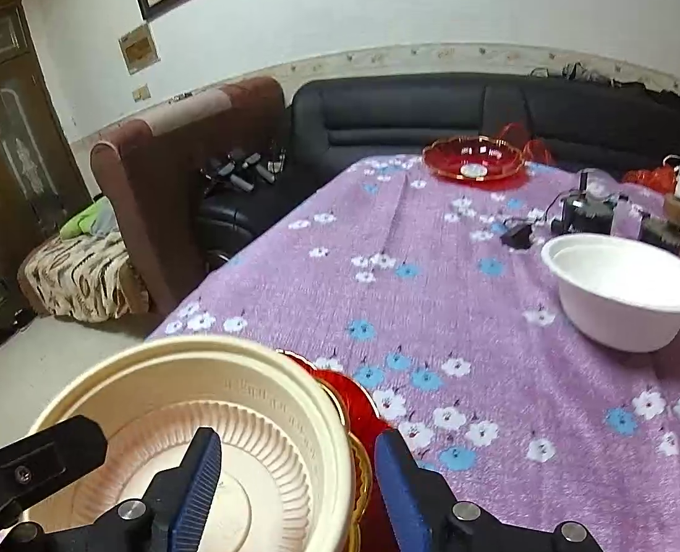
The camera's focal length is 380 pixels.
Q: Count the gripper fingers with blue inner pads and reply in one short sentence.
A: There are two gripper fingers with blue inner pads.
Q: Measure the spot at (122, 321) to the plate at (363, 405), straight line. A rough figure will do. Answer in a sentence.
A: A string stretched from the spot at (122, 321) to the plate at (363, 405) would measure 77 in.
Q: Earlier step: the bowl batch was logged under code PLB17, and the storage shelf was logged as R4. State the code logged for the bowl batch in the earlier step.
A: PLB17
Q: camera to the plate at (363, 405) distance pls
A rough figure will do. Answer in a sentence.
A: The plate at (363, 405) has a depth from the camera of 7 in.
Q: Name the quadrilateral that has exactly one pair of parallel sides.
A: A trapezoid (trapezium in British English)
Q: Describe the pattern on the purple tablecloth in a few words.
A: White and blue flowers
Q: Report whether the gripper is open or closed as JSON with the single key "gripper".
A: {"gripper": "open"}
